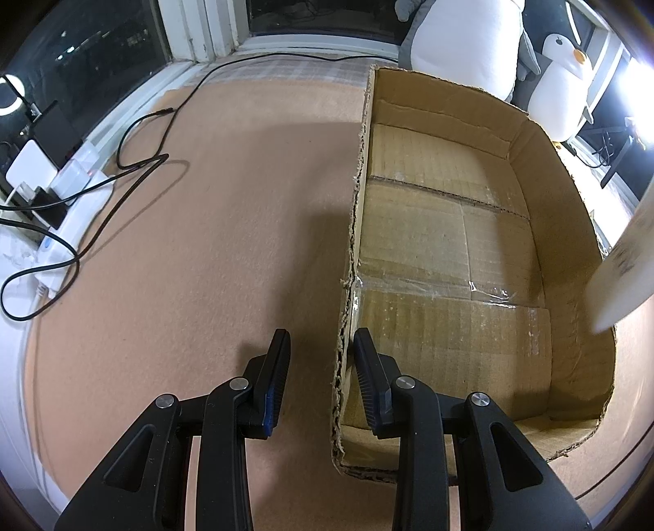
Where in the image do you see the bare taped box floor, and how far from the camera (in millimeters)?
(442,245), 152 millimeters

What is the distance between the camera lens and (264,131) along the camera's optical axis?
19.8 cm

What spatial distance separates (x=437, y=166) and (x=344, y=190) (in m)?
0.085

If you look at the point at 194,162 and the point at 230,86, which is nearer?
the point at 194,162

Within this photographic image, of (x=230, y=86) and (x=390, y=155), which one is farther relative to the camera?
(x=230, y=86)

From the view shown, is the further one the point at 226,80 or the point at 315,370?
the point at 226,80

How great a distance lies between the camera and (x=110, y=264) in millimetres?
145

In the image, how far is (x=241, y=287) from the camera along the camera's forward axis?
14.3 cm

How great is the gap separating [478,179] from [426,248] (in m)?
0.096

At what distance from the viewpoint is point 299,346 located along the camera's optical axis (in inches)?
5.20

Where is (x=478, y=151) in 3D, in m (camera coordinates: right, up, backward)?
(0.149, 0.118, -0.190)

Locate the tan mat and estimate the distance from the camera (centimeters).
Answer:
[204,245], 15.3 centimeters

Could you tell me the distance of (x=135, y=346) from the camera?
0.125m

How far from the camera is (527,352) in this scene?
0.400ft

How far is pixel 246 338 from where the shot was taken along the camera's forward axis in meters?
0.132

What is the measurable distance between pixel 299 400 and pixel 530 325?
15.9 centimetres

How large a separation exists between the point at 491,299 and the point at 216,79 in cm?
40.8

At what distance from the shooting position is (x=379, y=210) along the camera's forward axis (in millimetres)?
161

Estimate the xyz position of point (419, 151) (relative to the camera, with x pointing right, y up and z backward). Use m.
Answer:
(0.080, 0.104, -0.185)
